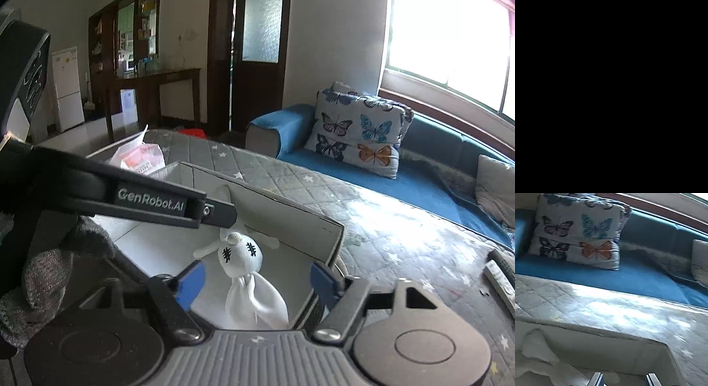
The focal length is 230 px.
(1) How far does the spot at pixel (665, 205) sit from the spot at pixel (672, 345)?
[A] 1.10 m [B] 2.26 m [C] 4.64 m [D] 9.54 m
Solution: B
(2) 0.18 m: is the spot at pixel (672, 345) farther than that from the camera?
[A] No [B] Yes
Solution: B
(3) Say the depth of the butterfly pillow at (577, 231).
[A] 0.97 m [B] 2.20 m [C] 0.64 m [D] 1.46 m
Solution: D
(4) Please report the distance between the lens and the spot at pixel (598, 365).
[A] 0.31 m [B] 0.19 m
Solution: A
(5) Camera distance of the spot at pixel (665, 205)?
[A] 1.12 m [B] 2.36 m [C] 4.97 m
Solution: B
